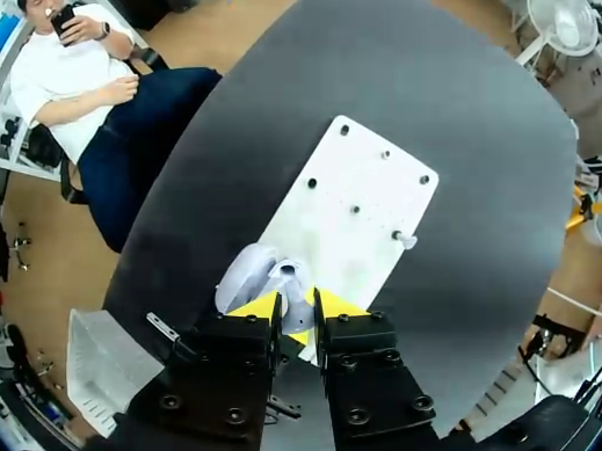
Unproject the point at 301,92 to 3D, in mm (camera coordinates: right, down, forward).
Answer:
(-1, -183, 304)

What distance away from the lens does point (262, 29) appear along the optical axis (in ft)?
3.571

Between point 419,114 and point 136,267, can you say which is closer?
point 419,114

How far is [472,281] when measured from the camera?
0.281 m

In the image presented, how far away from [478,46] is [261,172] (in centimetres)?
47.6

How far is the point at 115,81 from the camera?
51.6 centimetres

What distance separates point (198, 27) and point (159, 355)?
1.784 m

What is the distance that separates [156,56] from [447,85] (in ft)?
2.678

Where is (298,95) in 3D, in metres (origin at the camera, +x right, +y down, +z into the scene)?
(-0.004, -0.178, 0.304)

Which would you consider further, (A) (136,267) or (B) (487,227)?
(A) (136,267)

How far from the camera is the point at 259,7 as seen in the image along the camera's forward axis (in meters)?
1.095

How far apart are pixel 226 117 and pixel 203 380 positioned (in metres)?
0.327

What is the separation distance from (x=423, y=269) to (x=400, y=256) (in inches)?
1.52

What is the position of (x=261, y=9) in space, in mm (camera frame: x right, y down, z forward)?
(-264, -1356, 1093)

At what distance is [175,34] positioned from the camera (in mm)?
1143

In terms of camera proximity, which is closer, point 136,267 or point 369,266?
point 369,266

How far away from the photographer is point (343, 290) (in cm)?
28.9

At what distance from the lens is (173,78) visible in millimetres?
569

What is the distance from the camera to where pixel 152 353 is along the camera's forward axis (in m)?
0.318

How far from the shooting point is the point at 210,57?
1.116 meters

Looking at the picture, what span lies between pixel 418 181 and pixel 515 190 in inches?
7.52
